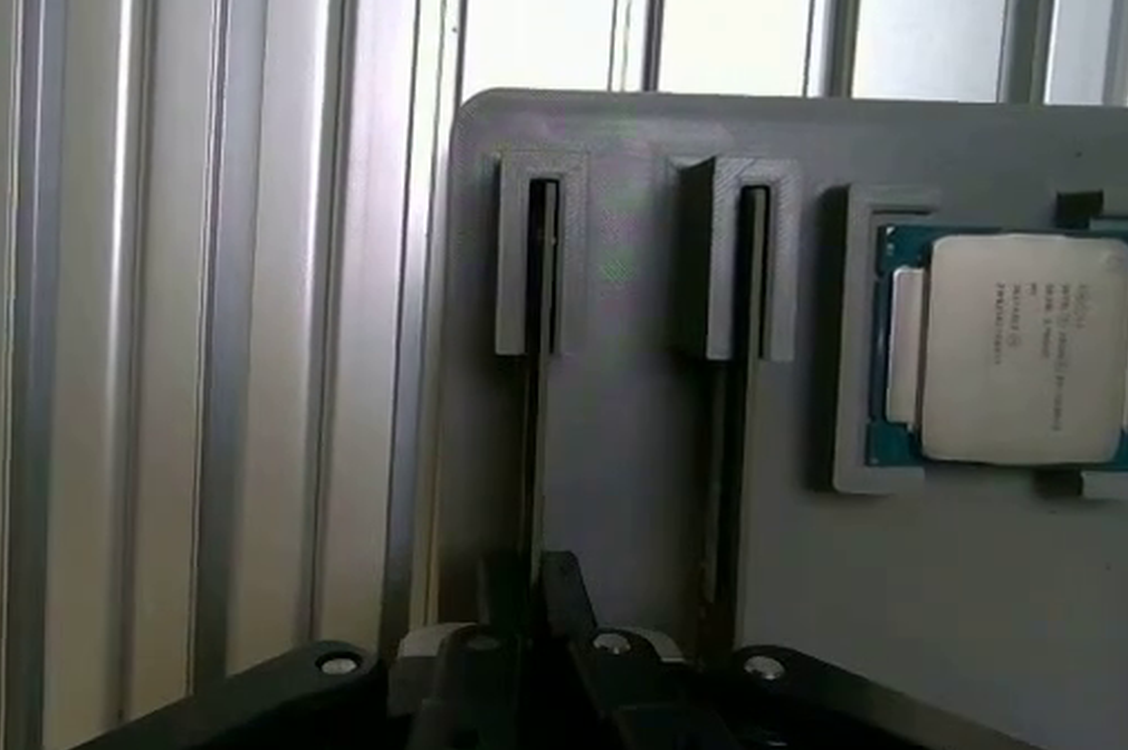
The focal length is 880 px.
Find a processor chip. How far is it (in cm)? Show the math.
Location: (1017, 338)
Endpoints: (1011, 465), (1018, 235)
Size in the image = sqrt((1018 - 1011)^2 + (465 - 235)^2) = 230 px
Actual size: about 4.2 cm
Distance from the camera = focal length * actual size / size in the image = 880 * 4.2 / 230 = 16.1 cm
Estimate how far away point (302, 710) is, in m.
0.092
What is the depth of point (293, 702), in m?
0.092
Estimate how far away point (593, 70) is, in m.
0.176
